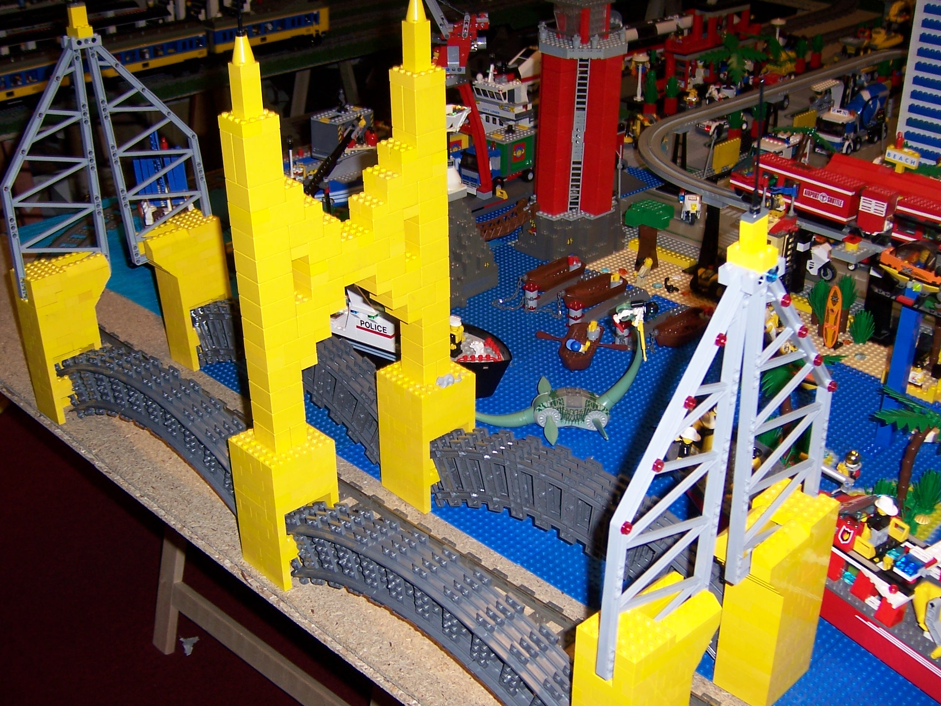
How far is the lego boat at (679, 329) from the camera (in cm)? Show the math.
Edges: (652, 336), (713, 310)
Actual span: about 7.9 cm
Span in pixels = sqrt((713 - 652)^2 + (336 - 310)^2) = 66 px
Focal length: about 1150 px
Depth = focal length * actual span / span in pixels = 1150 * 7.9 / 66 = 137.7 cm
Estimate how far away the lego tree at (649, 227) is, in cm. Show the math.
Edges: (658, 200), (637, 270)
Actual span: about 9.7 cm
Span in pixels = sqrt((658 - 637)^2 + (270 - 200)^2) = 73 px
Depth = focal length * actual span / span in pixels = 1150 * 9.7 / 73 = 152.8 cm
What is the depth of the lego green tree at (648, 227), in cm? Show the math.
Edges: (658, 201), (638, 271)
Actual span: about 9.8 cm
Span in pixels = sqrt((658 - 638)^2 + (271 - 201)^2) = 73 px
Depth = focal length * actual span / span in pixels = 1150 * 9.8 / 73 = 154.4 cm
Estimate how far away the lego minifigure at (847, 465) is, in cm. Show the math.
Edges: (859, 452), (841, 473)
Actual span: about 2.7 cm
Span in pixels = sqrt((859 - 841)^2 + (473 - 452)^2) = 28 px
Depth = focal length * actual span / span in pixels = 1150 * 2.7 / 28 = 110.9 cm
